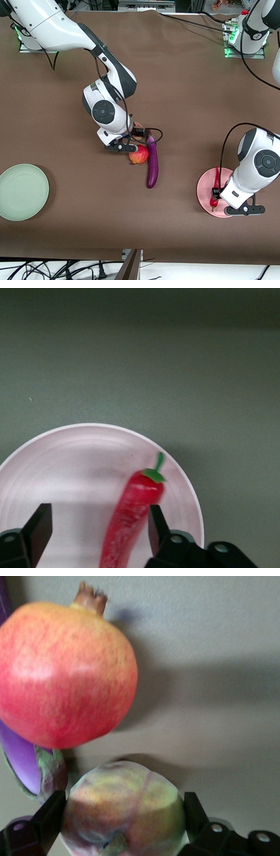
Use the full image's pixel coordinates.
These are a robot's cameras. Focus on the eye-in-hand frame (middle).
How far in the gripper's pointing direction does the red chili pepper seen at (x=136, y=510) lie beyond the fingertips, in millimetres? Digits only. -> 40
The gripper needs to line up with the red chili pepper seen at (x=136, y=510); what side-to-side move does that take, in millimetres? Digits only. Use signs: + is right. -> 29
